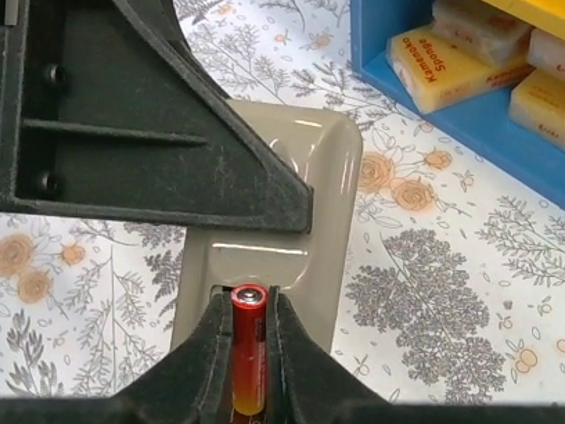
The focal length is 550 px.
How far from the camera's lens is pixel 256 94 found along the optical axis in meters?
0.50

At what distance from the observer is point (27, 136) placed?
0.14 meters

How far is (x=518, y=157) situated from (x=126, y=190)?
34.8 centimetres

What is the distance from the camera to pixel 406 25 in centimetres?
47.4

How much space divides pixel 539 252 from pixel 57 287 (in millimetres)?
361

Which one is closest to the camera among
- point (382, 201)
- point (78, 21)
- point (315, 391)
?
point (315, 391)

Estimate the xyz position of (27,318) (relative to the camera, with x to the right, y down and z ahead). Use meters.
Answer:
(-0.199, 0.082, 0.411)

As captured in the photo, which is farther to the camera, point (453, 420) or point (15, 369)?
point (15, 369)

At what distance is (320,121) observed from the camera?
15.7cm

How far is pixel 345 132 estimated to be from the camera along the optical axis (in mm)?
157

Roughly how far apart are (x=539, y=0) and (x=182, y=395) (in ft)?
1.04

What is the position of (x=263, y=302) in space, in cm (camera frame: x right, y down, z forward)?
(-0.5, 2.3, 13.4)

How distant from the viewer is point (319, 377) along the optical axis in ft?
0.29

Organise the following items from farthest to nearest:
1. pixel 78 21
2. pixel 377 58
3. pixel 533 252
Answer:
pixel 377 58 > pixel 533 252 > pixel 78 21

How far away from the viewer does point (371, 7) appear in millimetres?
435

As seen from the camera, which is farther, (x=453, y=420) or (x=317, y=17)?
(x=317, y=17)

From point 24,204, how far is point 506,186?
366 mm

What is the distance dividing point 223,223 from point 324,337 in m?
0.04

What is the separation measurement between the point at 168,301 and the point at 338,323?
12.8cm

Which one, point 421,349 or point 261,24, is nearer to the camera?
point 421,349

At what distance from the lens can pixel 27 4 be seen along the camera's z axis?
0.14 meters

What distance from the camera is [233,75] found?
0.52m

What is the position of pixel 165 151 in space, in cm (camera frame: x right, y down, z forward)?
(-3.2, -1.6, 14.9)
